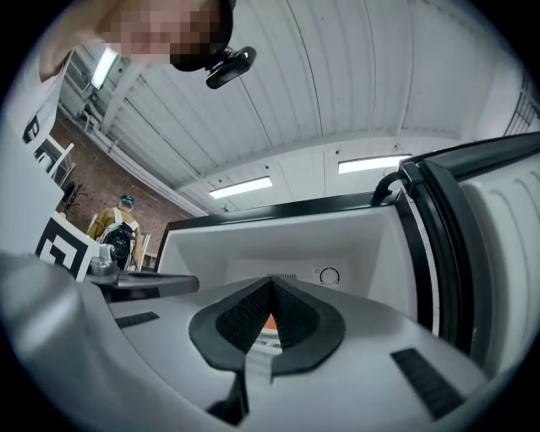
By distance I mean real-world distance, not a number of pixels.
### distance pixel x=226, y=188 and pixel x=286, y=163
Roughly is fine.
~1.1 m

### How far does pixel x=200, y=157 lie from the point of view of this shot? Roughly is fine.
~1.9 m

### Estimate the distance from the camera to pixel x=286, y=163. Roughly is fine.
~2.0 m

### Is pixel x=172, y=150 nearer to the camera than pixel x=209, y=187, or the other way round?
pixel x=172, y=150

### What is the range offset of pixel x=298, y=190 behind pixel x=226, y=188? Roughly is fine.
~0.6 m

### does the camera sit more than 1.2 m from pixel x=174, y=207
yes

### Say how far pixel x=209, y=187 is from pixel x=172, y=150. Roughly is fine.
~1.0 m

